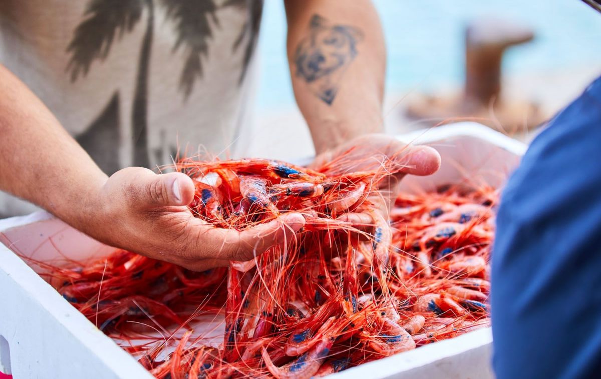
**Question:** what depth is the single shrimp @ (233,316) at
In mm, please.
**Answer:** 790

